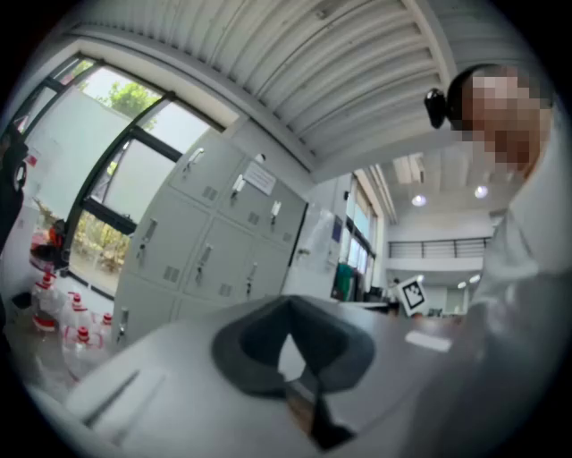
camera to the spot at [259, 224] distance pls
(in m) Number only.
0.84
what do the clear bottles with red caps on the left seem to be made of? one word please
plastic
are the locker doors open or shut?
the locker doors are all shut.
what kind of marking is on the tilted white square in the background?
a black and white square marker pattern
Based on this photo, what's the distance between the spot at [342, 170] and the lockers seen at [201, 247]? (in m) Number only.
1.78
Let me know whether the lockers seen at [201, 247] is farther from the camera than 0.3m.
Yes
